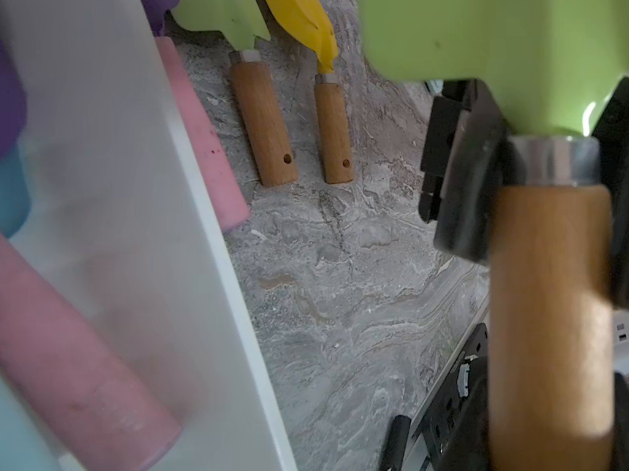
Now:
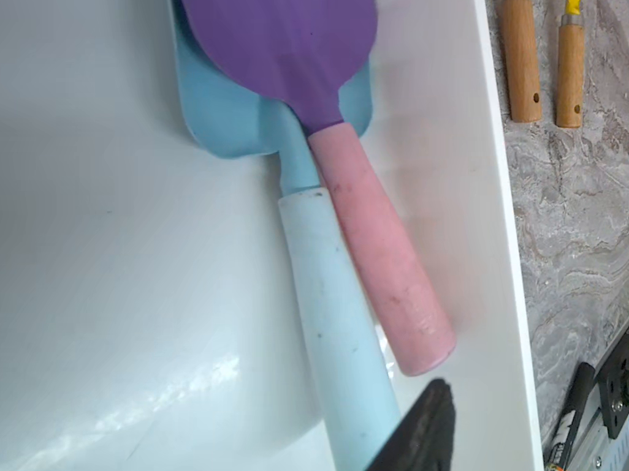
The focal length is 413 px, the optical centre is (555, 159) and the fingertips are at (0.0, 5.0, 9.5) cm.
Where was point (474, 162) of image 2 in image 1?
[181, 239]
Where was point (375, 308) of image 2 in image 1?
[47, 423]
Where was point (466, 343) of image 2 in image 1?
[196, 431]
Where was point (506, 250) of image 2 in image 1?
[232, 323]
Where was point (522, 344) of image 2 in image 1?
[269, 418]
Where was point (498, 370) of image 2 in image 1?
[242, 451]
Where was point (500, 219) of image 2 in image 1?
[219, 293]
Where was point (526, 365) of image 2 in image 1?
[277, 439]
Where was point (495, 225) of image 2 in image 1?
[213, 300]
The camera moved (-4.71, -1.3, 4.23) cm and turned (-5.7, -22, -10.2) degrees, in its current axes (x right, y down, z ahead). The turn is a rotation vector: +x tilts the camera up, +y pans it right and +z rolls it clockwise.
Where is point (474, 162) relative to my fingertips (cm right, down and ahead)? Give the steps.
Same point in image 1: (181, 239)
Lens distortion: small
With the camera's turn undone = (181, 239) rotated by (5.7, 22, 10.2) degrees = (401, 144)
Parallax in x = 401 - 474 = -73 px
Pixels from centre = 401 - 555 = -154 px
Depth = (focal length * move right - pixels from centre * move ahead) / parallax = (413 * (-4.71) - (-154) * 4.23) / (-73) = (-1945.23 - (-651.42)) / (-73) = -1293.81 / (-73) = 17.7 cm
Right of the camera = (x - centre x) * depth / focal length = (474 - 555) * 17.7 / 413 = -3.5 cm
Down from the camera = (y - centre y) * depth / focal length = (162 - 159) * 17.7 / 413 = 0.1 cm
From the fingertips = (right, down, depth) - fingertips = (-3.5, 0.1, 17.7) - (0.0, 5.0, 9.5) = (-3.5, -4.9, 8.2) cm
Between the fingers? no
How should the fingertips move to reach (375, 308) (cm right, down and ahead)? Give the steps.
Same point in image 1: (47, 423)
Lens distortion: small
With the camera's turn undone = (47, 423) rotated by (5.7, 22, 10.2) degrees = (316, 252)
Parallax in x = 316 - 375 = -59 px
Pixels from centre = 316 - 555 = -239 px
Depth = (focal length * move right - pixels from centre * move ahead) / parallax = (413 * (-4.71) - (-239) * 4.23) / (-59) = (-1945.23 - (-1010.97)) / (-59) = -934.26 / (-59) = 15.8 cm
Right of the camera ≈ -6.9 cm
Down from the camera ≈ 5.4 cm
From the fingertips = (right, down, depth) - fingertips = (-6.9, 5.4, 15.8) - (0.0, 5.0, 9.5) = (-6.9, 0.4, 6.3) cm
Between the fingers? no
